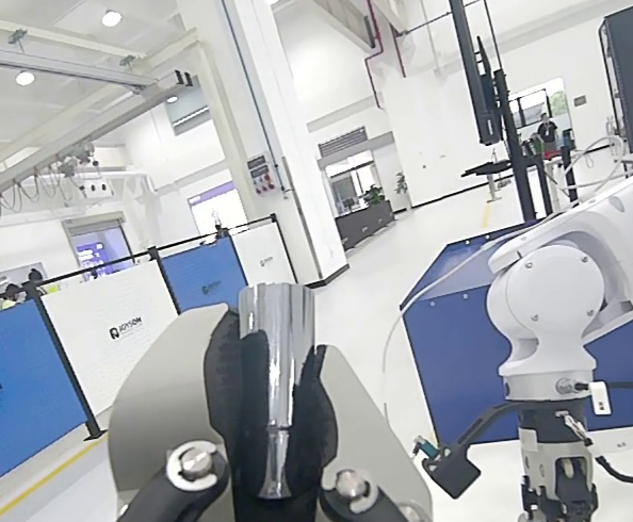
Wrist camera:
The metal cylinder located at x=274, y=340 has a depth from the camera of 0.11 meters.
Between pixel x=334, y=30 and pixel x=44, y=293, the one closer to the camera is pixel x=44, y=293.
The z-distance from the camera to pixel x=255, y=36 is 5.81 meters.
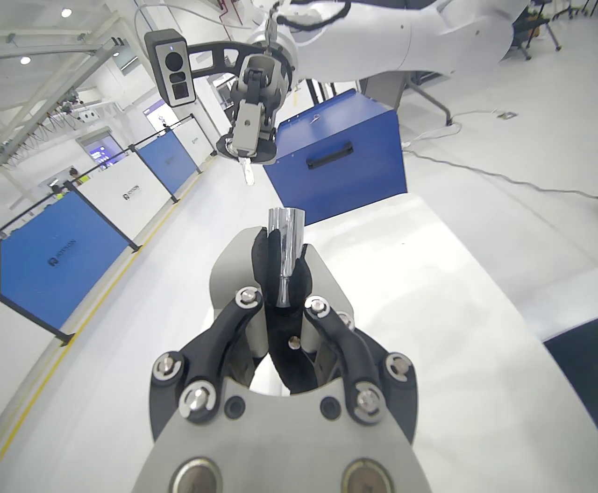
The chrome cylinder located at x=286, y=232 has a depth from the camera of 0.12 meters.
Between pixel x=434, y=113 and the blue cabinet located at x=337, y=154, the one closer to the camera is the blue cabinet located at x=337, y=154.
The z-distance from the camera to pixel x=157, y=334 is 1.63 meters.
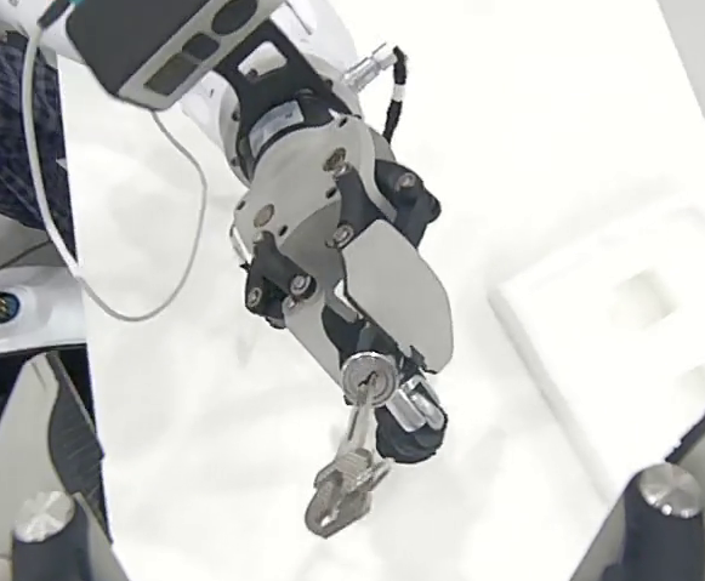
Pixel x=640, y=229 has a depth from the camera of 0.48 meters.
Between pixel x=183, y=158 and pixel x=251, y=211, the one closer to the camera is pixel x=251, y=211.
The z-distance from the camera to pixel x=438, y=553 is 0.46 meters.
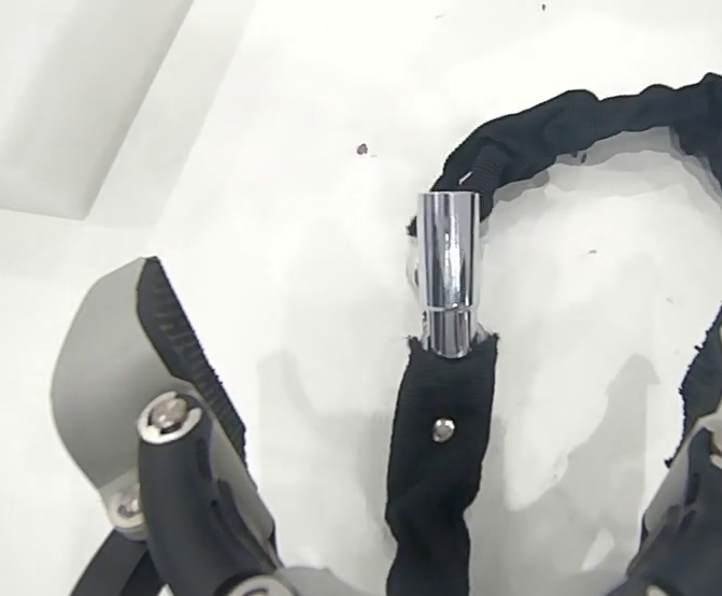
Pixel x=71, y=247 has a depth from the camera of 0.22 meters.
Between pixel x=690, y=45 and pixel x=284, y=41, the one closer to the camera is pixel x=690, y=45.
The z-distance from the camera to pixel x=364, y=185 is 0.20 meters.
